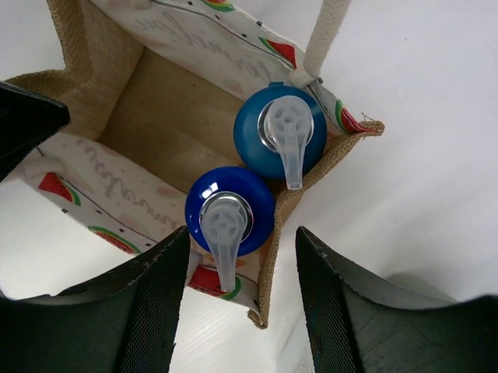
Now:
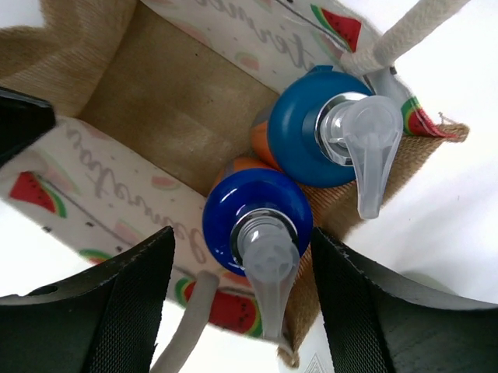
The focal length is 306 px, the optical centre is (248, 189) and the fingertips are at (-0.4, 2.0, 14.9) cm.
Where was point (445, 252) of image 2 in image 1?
[433, 255]
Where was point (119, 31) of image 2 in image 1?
[127, 70]
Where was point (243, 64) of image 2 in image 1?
[231, 89]
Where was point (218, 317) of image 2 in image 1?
[198, 283]
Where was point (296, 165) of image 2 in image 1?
[256, 161]
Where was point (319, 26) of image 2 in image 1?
[270, 52]
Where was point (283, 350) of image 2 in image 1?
[252, 312]
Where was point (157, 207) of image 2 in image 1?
[158, 209]
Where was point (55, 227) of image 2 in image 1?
[71, 210]
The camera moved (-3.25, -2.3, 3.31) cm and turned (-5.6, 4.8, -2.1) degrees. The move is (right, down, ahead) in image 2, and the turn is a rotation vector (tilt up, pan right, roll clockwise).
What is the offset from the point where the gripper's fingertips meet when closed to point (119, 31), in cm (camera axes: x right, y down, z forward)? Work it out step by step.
Same point in image 1: (127, 70)
Lens distortion: small
Without the rotation = (127, 70) rotated by (5.6, -4.8, 2.1) degrees = (95, 23)
Disparity in x = 95 − 119 = -24 px
Pixels from centre = 95 − 248 = -153 px
Depth = (focal length × move right − pixels from centre × move ahead) ÷ disparity = (306 × (-3.25) − (-153) × 3.31) ÷ (-24) = (-994.5 − (-506.43)) ÷ (-24) = -488.07 ÷ (-24) = 20.3 cm
Right of the camera ≈ -8.7 cm
Down from the camera ≈ -10.6 cm
Offset = (right, down, depth) − fingertips = (-8.7, -10.6, 20.3) − (-0.4, 2.0, 14.9) = (-8.3, -12.6, 5.4) cm
Between the fingers? no
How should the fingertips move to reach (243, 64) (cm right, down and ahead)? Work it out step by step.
Same point in image 1: (231, 89)
Lens distortion: small
Without the rotation = (231, 89) rotated by (5.6, -4.8, 2.1) degrees = (208, 53)
Disparity in x = 208 − 243 = -35 px
Pixels from centre = 208 − 248 = -40 px
Depth = (focal length × move right − pixels from centre × move ahead) ÷ disparity = (306 × (-3.25) − (-40) × 3.31) ÷ (-35) = (-994.5 − (-132.4)) ÷ (-35) = -862.1 ÷ (-35) = 24.6 cm
Right of the camera = (x − centre x) × depth ÷ focal length = (243 − 248) × 24.6 ÷ 306 = -0.4 cm
Down from the camera = (y − centre y) × depth ÷ focal length = (64 − 189) × 24.6 ÷ 306 = -10.0 cm
Offset = (right, down, depth) − fingertips = (-0.4, -10.0, 24.6) − (-0.4, 2.0, 14.9) = (0.0, -12.0, 9.7) cm
Between the fingers? no
